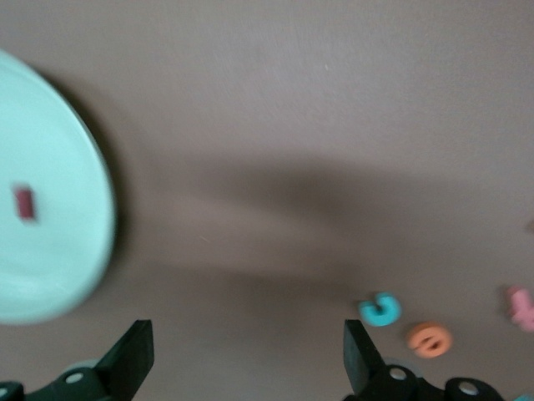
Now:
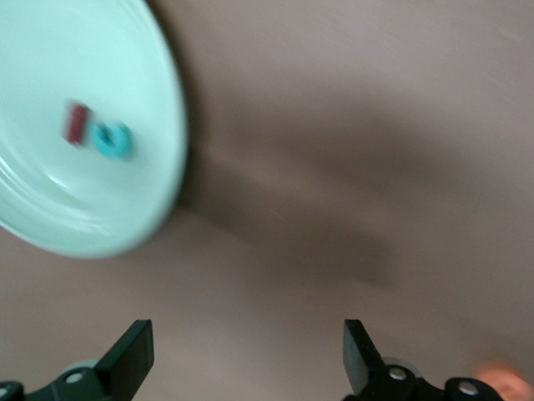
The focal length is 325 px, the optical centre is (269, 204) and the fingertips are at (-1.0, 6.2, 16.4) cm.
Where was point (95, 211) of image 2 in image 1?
[46, 275]
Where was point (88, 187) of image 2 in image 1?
[38, 255]
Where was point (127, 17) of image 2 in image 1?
[55, 113]
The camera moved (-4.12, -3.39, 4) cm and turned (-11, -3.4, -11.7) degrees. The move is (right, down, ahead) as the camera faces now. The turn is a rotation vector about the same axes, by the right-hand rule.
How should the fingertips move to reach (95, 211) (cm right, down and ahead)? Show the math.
In image 1: (46, 275)
Lens distortion: small
Corrected for the turn = (46, 275) rotated by (11, 3.4, 11.7) degrees = (72, 168)
Parallax in y = 168 - 211 = -43 px
Pixels from centre = 168 - 204 = -36 px
Depth = (focal length · move down - pixels from centre · move ahead) / parallax = (325 · (-3.39) - (-36) · 4) / (-43) = (-1101.75 - (-144)) / (-43) = -957.75 / (-43) = 22.3 cm
Right of the camera = (x - centre x) · depth / focal length = (95 - 269) · 22.3 / 325 = -11.9 cm
Down from the camera = (y - centre y) · depth / focal length = (211 - 204) · 22.3 / 325 = 0.5 cm
Offset = (right, down, depth) - fingertips = (-11.9, 0.5, 22.3) - (-1.0, 6.2, 16.4) = (-10.9, -5.7, 5.9) cm
Would closing now pinch that exact spot? no
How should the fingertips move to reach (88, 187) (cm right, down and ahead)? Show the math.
In image 1: (38, 255)
Lens distortion: small
Corrected for the turn = (38, 255) rotated by (11, 3.4, 11.7) degrees = (66, 148)
Parallax in y = 148 - 187 = -39 px
Pixels from centre = 148 - 204 = -56 px
Depth = (focal length · move down - pixels from centre · move ahead) / parallax = (325 · (-3.39) - (-56) · 4) / (-39) = (-1101.75 - (-224)) / (-39) = -877.75 / (-39) = 22.5 cm
Right of the camera ≈ -12.7 cm
Down from the camera ≈ -1.2 cm
Offset = (right, down, depth) - fingertips = (-12.7, -1.2, 22.5) - (-1.0, 6.2, 16.4) = (-11.7, -7.4, 6.1) cm
Would closing now pinch that exact spot? no
